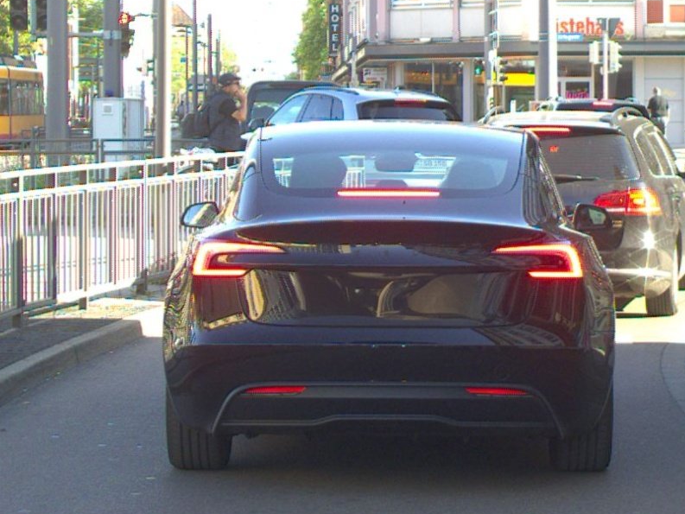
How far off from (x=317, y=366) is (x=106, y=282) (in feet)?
27.1

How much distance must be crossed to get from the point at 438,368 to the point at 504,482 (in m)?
0.67

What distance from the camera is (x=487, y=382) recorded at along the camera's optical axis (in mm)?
11324

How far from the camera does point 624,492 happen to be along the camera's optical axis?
1169 cm

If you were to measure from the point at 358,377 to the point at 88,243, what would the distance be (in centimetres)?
788

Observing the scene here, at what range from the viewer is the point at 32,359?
16087mm

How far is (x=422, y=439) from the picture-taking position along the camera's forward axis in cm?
1152

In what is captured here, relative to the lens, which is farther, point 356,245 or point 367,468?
point 367,468

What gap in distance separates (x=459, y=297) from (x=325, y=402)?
652mm

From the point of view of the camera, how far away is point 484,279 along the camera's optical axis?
1148 centimetres

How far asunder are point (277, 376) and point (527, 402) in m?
0.96

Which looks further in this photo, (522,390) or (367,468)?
(367,468)

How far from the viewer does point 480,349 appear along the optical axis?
11367mm

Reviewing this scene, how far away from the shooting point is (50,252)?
18.2 meters

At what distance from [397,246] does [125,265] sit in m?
8.83

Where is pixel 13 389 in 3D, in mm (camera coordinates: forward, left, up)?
(14662, 1624, -646)

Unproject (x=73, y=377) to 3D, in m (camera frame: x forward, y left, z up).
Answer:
(16.15, 1.46, -0.65)

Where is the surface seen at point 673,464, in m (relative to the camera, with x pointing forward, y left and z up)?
(12.60, -1.40, -0.87)

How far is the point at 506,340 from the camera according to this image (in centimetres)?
1138

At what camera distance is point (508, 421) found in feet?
37.1

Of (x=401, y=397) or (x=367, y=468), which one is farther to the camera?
(x=367, y=468)
